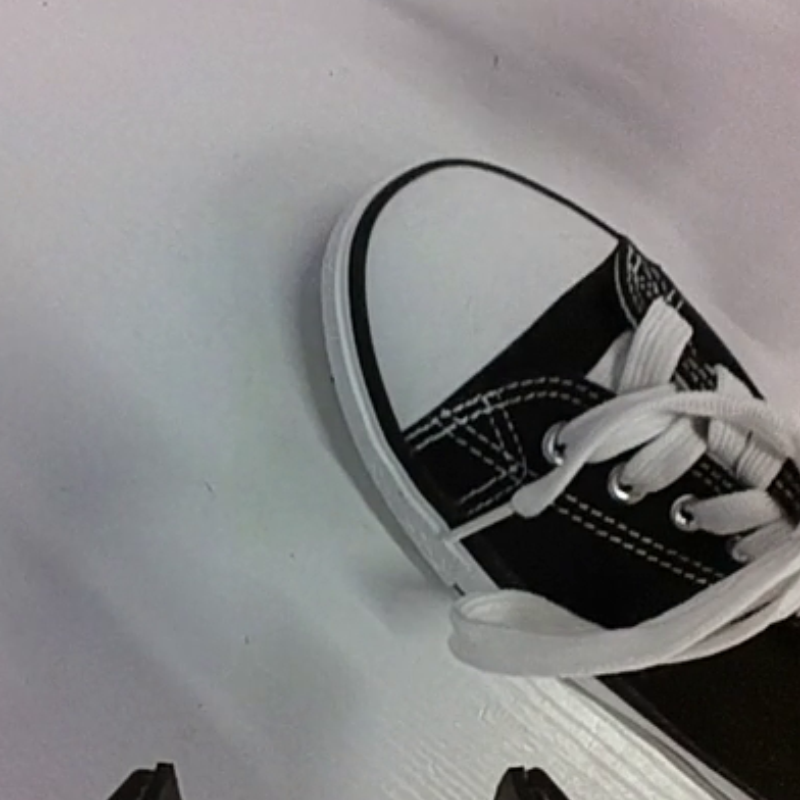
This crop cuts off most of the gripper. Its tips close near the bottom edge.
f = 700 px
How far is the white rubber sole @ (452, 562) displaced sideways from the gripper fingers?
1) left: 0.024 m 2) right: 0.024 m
2
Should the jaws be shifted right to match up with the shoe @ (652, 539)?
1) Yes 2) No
1
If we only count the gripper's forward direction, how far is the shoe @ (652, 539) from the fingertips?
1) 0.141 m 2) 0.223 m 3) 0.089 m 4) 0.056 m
4
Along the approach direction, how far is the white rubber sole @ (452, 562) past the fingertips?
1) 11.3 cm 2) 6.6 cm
2
